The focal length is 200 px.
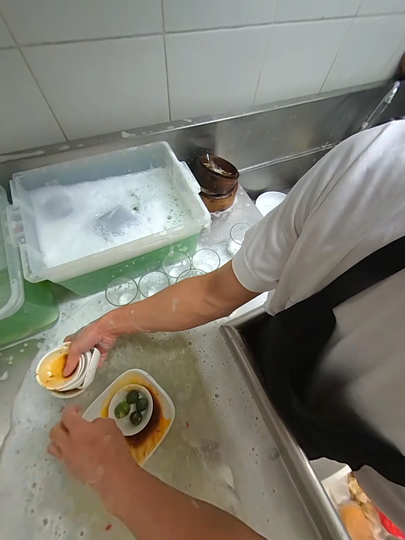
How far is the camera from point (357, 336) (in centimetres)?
19.8

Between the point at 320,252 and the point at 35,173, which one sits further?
the point at 35,173

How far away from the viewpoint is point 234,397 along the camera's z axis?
1.621 feet

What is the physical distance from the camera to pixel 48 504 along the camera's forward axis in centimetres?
39.5

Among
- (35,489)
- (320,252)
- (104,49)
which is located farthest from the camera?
(104,49)

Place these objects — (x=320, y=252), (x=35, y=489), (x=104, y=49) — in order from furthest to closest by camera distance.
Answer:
1. (x=104, y=49)
2. (x=35, y=489)
3. (x=320, y=252)

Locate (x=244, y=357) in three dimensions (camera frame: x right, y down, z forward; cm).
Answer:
(9.9, 20.6, 48.5)

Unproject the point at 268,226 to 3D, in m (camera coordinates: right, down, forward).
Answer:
(0.086, -0.056, 0.264)

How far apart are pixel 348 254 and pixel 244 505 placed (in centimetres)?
53.7

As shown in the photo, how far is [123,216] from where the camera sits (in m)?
0.52

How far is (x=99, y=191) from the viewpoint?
56.4cm

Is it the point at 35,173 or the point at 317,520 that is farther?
the point at 35,173

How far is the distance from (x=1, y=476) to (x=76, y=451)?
0.29 m

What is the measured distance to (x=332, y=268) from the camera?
0.669 ft

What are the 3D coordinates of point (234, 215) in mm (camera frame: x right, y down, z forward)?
(118, -199, 746)

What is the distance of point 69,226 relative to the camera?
1.634 ft

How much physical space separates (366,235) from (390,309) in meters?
0.06

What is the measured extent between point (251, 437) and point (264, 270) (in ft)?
1.40

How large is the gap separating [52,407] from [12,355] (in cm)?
17.1

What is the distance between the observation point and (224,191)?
2.208ft

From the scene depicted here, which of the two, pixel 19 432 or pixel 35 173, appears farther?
pixel 35 173

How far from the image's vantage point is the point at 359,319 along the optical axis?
192 millimetres

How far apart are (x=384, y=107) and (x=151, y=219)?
0.92 metres
